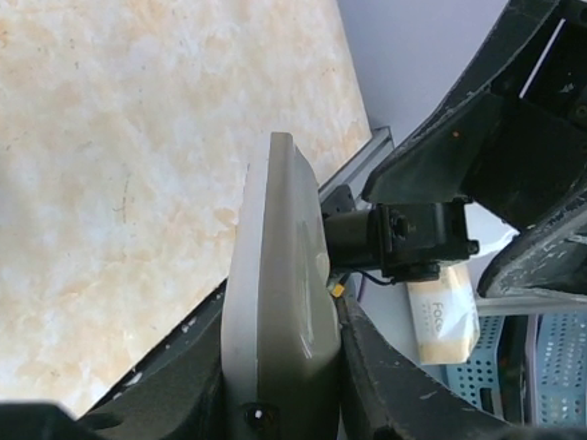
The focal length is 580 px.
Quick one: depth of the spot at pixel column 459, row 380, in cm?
91.5cm

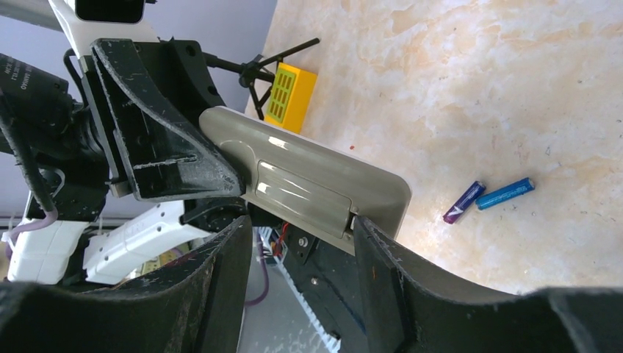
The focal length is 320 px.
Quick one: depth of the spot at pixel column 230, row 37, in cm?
62.1cm

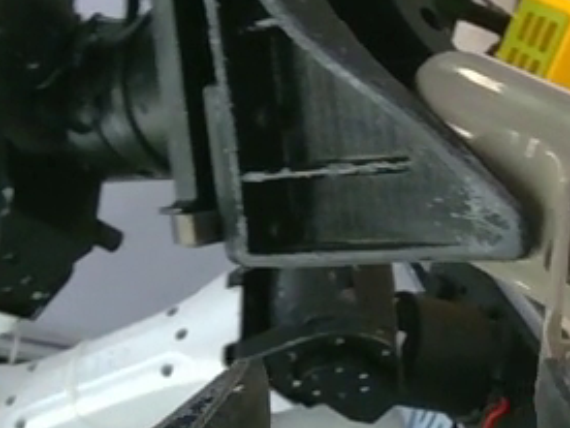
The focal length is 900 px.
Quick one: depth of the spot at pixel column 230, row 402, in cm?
12.0cm

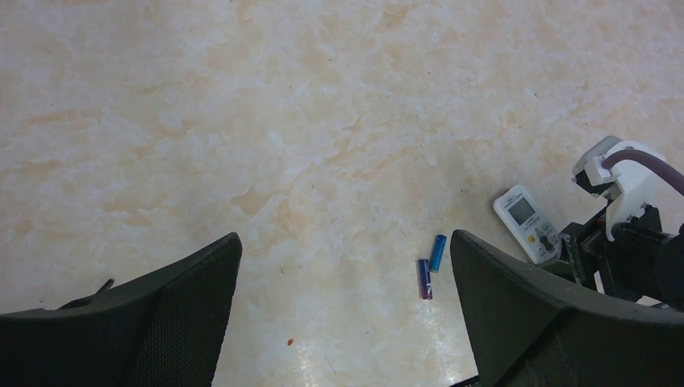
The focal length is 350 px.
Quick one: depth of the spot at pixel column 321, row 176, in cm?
39.5cm

